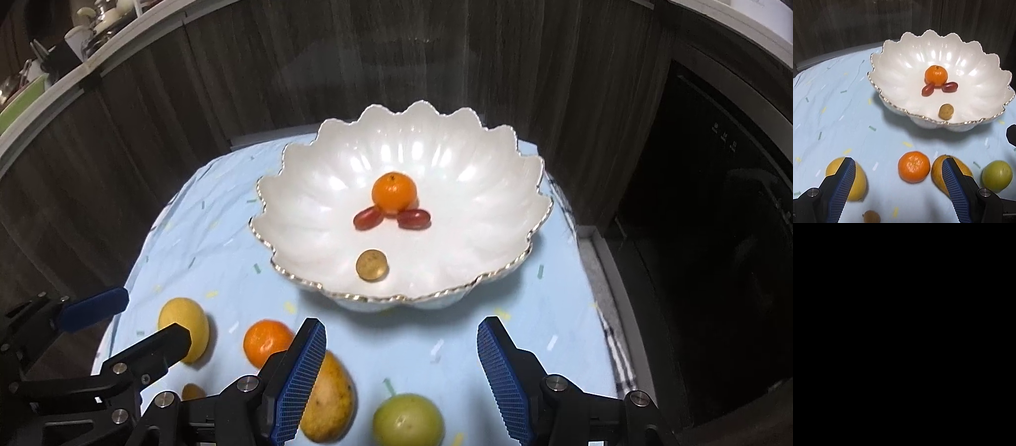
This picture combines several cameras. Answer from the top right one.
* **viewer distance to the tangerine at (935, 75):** 12.4 inches.
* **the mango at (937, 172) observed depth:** 8.0 inches.
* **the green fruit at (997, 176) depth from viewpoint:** 7.4 inches.
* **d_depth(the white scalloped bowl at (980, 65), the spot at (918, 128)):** 2.5 inches.
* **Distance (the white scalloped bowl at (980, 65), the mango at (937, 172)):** 10.7 inches.
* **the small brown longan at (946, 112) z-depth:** 10.7 inches.
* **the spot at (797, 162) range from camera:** 9.0 inches.
